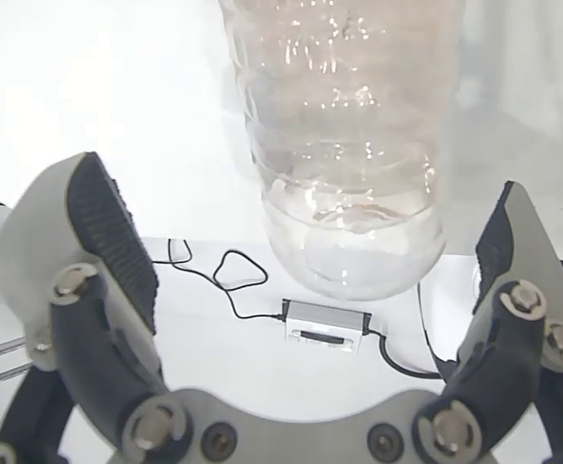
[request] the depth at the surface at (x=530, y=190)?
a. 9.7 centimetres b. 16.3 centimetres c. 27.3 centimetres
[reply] b
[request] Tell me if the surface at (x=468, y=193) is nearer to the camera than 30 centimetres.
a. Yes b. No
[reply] a
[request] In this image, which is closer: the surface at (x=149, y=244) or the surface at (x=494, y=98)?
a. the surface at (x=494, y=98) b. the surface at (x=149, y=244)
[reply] a
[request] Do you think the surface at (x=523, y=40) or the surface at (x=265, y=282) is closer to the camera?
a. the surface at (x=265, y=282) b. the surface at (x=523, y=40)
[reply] b
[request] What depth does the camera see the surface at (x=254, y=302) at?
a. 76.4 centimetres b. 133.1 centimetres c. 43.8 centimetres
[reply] b
